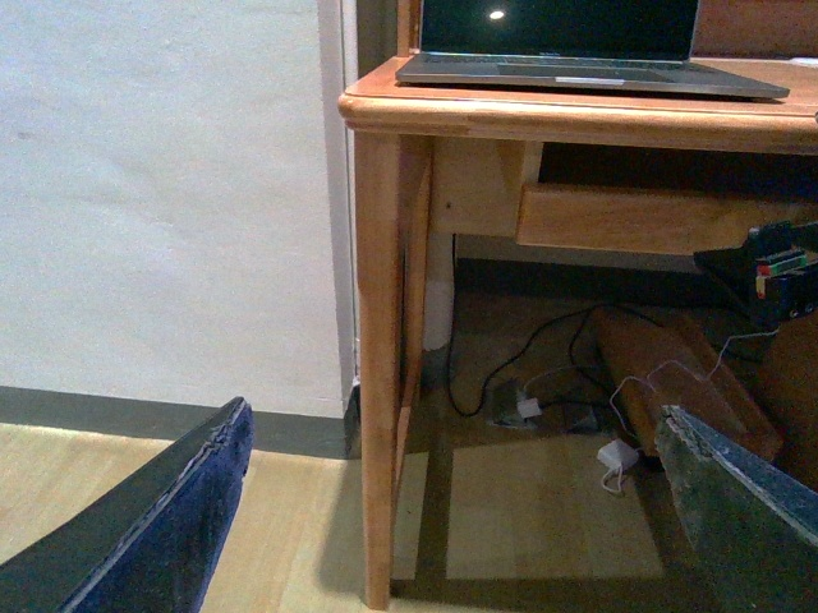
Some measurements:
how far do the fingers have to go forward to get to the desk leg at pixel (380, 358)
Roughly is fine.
35 cm
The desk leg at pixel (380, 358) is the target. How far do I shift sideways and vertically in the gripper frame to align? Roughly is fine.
4 cm to the left, 23 cm down
